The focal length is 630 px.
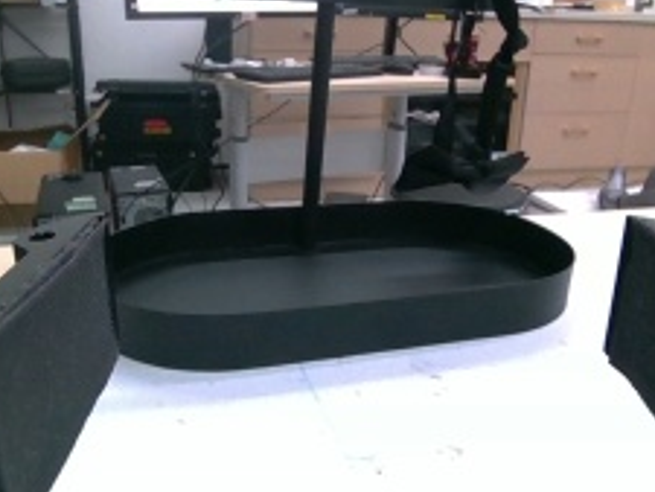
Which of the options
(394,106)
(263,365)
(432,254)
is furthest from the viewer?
(394,106)

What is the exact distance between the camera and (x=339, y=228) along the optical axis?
0.466 metres

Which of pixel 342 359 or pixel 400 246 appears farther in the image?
pixel 400 246

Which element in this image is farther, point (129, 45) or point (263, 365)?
point (129, 45)

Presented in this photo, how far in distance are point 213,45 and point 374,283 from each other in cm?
156.3

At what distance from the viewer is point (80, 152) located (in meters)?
2.575

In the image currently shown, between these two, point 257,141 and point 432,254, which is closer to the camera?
point 432,254

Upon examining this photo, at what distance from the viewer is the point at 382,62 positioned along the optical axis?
1.875 m

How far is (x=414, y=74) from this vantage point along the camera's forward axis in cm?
180.7

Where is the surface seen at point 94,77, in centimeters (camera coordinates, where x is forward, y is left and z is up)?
(291.0, 110.3, 79.9)

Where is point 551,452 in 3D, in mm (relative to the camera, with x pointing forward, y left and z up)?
(260, -89, -82)

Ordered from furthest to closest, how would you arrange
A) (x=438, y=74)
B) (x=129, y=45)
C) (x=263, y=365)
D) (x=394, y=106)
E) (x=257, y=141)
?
1. (x=129, y=45)
2. (x=394, y=106)
3. (x=257, y=141)
4. (x=438, y=74)
5. (x=263, y=365)

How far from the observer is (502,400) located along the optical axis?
0.961ft

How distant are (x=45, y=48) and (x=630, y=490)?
10.320 feet

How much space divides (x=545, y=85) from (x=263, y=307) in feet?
9.438

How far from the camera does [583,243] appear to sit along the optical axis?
1.627 ft

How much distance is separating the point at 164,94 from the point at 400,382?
2622 mm

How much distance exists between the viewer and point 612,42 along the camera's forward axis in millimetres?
2948

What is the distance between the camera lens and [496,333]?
34.9cm

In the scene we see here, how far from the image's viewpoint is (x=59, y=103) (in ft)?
9.311

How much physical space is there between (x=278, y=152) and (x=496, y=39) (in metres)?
1.353

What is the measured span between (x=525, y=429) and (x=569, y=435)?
1.7cm

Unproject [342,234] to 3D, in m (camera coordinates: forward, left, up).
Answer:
(0.467, -0.010, 0.009)
